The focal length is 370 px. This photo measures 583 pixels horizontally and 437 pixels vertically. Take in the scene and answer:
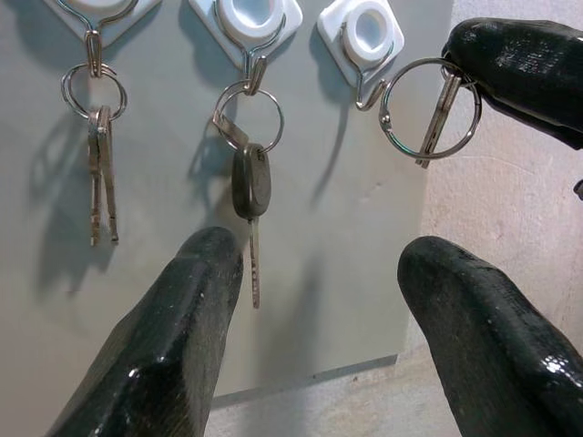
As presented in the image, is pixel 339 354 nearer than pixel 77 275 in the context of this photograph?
No

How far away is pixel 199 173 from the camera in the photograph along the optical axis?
0.18 meters

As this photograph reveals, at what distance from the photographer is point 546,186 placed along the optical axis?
0.34m

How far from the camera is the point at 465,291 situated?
0.07m

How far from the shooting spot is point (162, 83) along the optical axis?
167 millimetres

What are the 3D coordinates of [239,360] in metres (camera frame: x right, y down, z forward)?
(-0.034, 0.088, 0.229)

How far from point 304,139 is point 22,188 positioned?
13.4 centimetres

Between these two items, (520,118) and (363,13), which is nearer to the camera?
(520,118)

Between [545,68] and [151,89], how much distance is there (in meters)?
0.15

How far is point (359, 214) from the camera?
0.778ft

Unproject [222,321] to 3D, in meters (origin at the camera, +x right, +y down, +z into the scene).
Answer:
(-0.017, 0.024, 0.085)

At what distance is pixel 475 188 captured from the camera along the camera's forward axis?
295 millimetres

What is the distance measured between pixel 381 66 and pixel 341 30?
3.4 cm

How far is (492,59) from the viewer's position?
13.2cm

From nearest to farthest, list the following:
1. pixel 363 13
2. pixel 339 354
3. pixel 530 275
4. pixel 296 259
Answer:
1. pixel 363 13
2. pixel 296 259
3. pixel 339 354
4. pixel 530 275

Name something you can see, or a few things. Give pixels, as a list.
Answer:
- key ring [430,109]

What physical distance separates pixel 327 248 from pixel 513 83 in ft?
0.44

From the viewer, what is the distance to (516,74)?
0.13 meters
